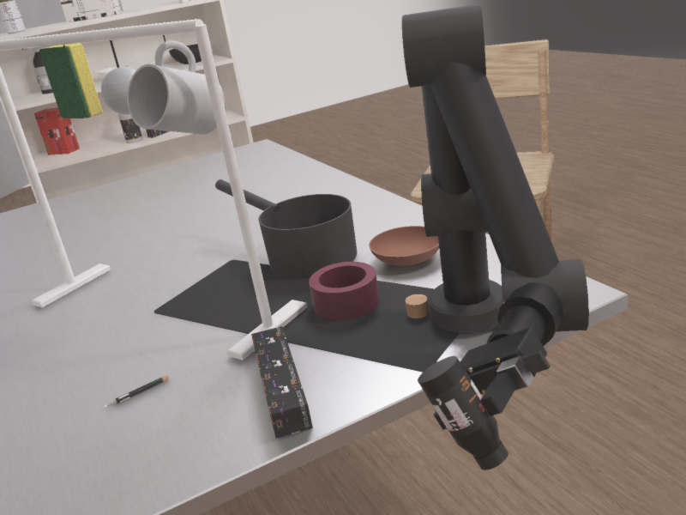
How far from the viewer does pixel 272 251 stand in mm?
1224

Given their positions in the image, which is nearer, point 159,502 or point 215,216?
point 159,502

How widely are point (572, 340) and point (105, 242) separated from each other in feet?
4.77

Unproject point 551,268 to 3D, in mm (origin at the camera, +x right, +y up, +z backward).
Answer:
(246, -13, -814)

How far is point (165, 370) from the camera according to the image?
3.314 ft

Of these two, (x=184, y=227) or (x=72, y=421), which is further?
(x=184, y=227)

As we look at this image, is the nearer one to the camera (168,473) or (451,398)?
(451,398)

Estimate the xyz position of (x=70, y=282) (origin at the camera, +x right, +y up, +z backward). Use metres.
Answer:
(-0.522, -0.048, -1.324)

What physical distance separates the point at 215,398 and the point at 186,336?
19.5cm

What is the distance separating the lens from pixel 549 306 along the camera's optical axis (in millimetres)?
773

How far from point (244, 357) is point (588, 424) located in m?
1.19

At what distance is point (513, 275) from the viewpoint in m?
0.82

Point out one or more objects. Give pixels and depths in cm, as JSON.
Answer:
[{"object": "mug", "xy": [182, 96], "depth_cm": 90.2}]

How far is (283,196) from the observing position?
5.400 feet

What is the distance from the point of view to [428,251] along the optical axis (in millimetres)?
1163

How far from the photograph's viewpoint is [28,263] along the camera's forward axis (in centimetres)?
149.6

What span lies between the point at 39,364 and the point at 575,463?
127.7 centimetres

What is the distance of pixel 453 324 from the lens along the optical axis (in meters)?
0.97
